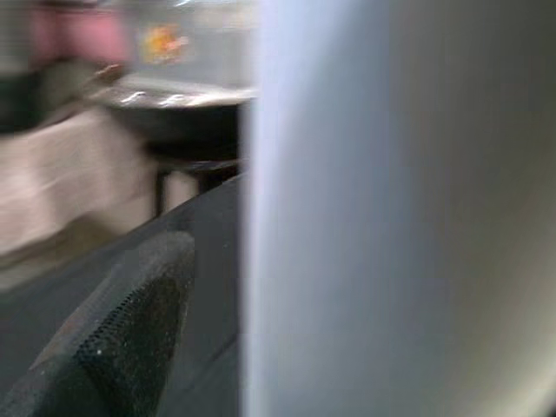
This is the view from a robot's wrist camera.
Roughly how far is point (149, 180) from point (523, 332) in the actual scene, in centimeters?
It comes to 76.4 centimeters.
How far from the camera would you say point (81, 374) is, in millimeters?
Looks like 57 millimeters.
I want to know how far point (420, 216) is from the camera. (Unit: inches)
About 2.4 inches.
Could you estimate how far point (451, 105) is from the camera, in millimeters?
Roughly 54 millimeters.
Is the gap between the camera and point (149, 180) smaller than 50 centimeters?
No
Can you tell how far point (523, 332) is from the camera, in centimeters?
Around 7.1 centimeters.
